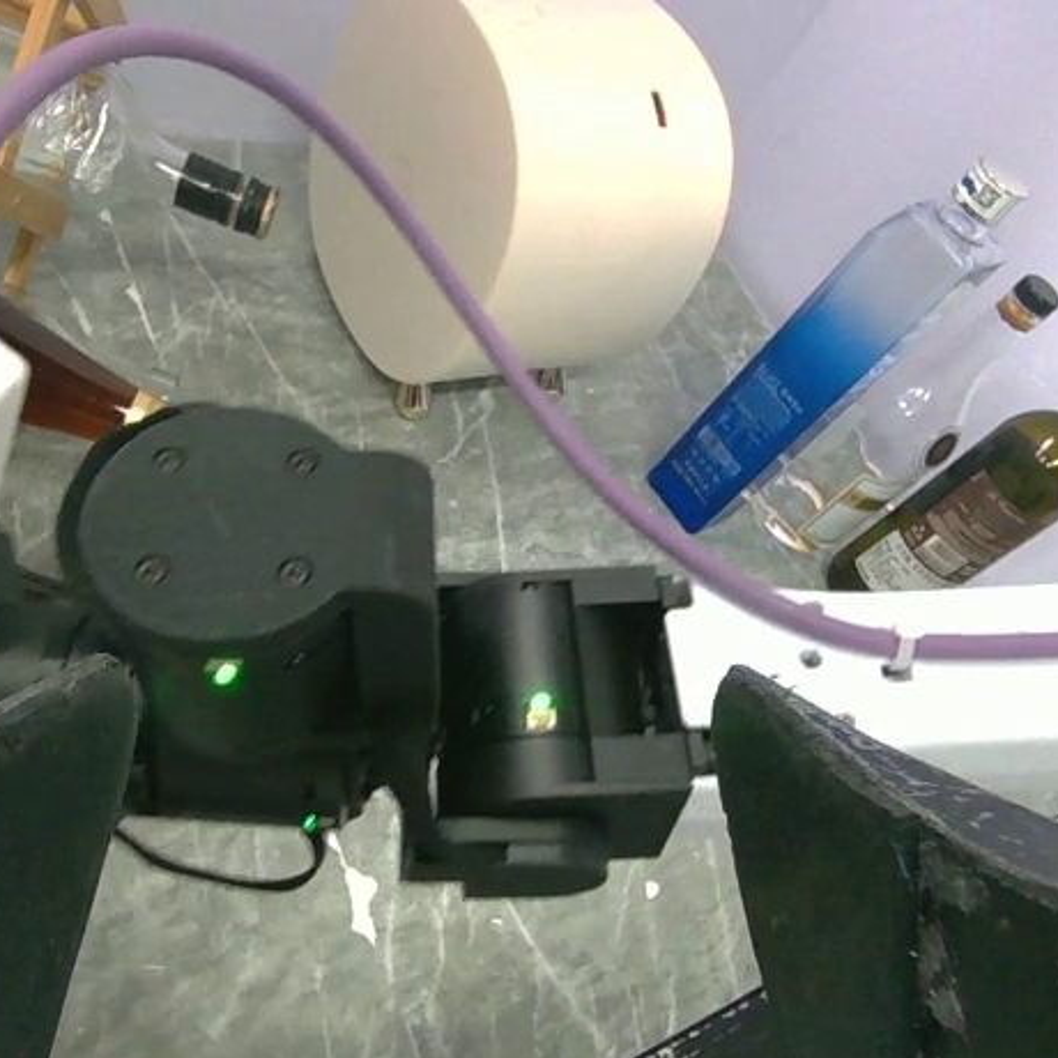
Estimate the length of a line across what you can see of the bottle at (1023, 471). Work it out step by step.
Physical size: about 7.2 cm
Endpoints: (996, 431), (1056, 521)
Apparent size = sqrt((1056 - 996)^2 + (521 - 431)^2) = 108 px
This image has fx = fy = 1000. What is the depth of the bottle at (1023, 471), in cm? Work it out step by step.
Distance from the camera = focal length * physical size / apparent size = 1000 * 7.2 / 108 = 66.7 cm
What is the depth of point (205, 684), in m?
0.192
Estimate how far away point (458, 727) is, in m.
0.255
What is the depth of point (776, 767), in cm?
12.1
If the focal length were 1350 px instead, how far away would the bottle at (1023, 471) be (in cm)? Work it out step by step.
Distance from the camera = focal length * physical size / apparent size = 1350 * 7.2 / 108 = 90.0 cm
